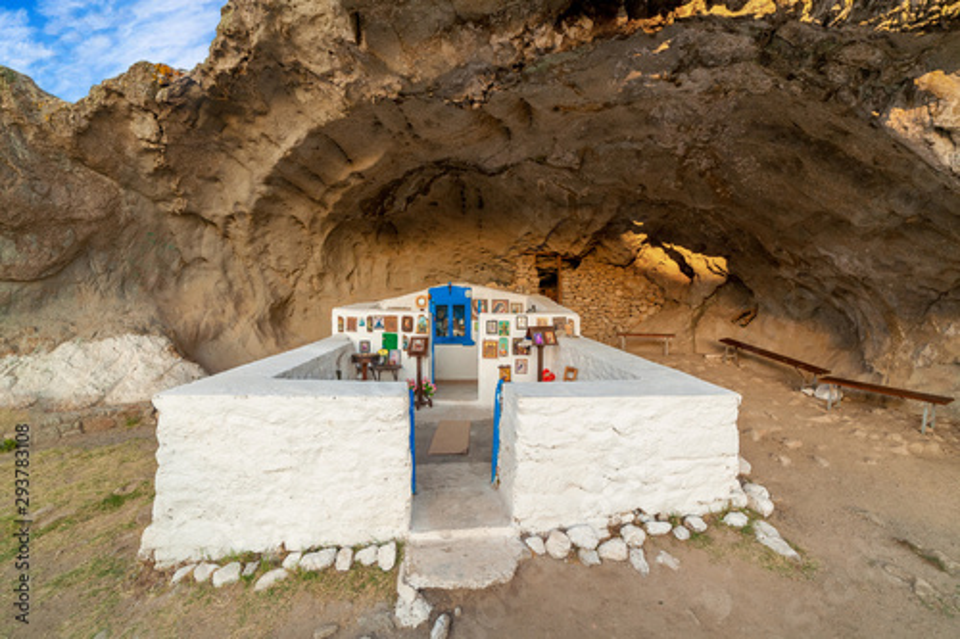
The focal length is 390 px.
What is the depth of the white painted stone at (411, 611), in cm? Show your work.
Opposite edges: (393, 611), (432, 611)
Actual span ≈ 23.8 cm
Span in the image = 432 - 393 = 39 px
Distance from the camera = focal length × actual span / span in the image = 390 × 23.8 / 39 = 238.0 cm
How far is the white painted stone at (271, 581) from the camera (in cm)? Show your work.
Opposite edges: (253, 590), (287, 570)
Actual span ≈ 27.3 cm
Span in the image = √((287 - 253)² + (590 - 570)²) = 39 px
Distance from the camera = focal length × actual span / span in the image = 390 × 27.3 / 39 = 273.0 cm
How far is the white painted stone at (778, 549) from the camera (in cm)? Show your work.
Opposite edges: (758, 536), (800, 560)
Actual span ≈ 36.9 cm
Span in the image = √((800 - 758)² + (560 - 536)²) = 48 px
Distance from the camera = focal length × actual span / span in the image = 390 × 36.9 / 48 = 299.8 cm
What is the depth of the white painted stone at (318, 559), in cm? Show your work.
Opposite edges: (298, 565), (336, 556)
Actual span ≈ 28.1 cm
Span in the image = √((336 - 298)² + (565 - 556)²) = 39 px
Distance from the camera = focal length × actual span / span in the image = 390 × 28.1 / 39 = 281.0 cm
